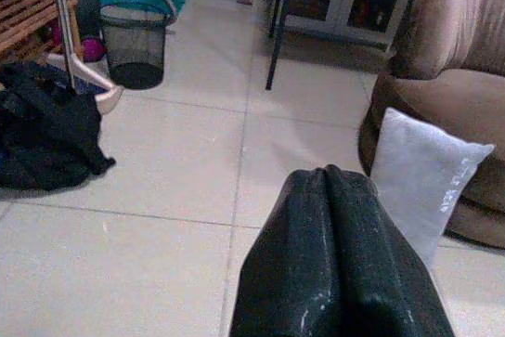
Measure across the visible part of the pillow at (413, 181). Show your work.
Real size ≈ 21.4 cm
Opposite edges: (374, 160), (455, 203)
Size in pixels = √((455 − 374)² + (203 − 160)²) = 92 px
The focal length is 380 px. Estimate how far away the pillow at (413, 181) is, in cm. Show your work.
Distance = focal length × real size ÷ size in pixels = 380 × 21.4 ÷ 92 = 88.4 cm
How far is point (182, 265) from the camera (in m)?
0.892
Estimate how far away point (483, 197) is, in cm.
98.6
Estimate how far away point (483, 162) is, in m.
0.932
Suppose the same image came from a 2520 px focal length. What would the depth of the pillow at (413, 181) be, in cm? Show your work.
Distance = focal length × real size ÷ size in pixels = 2520 × 21.4 ÷ 92 = 586.2 cm
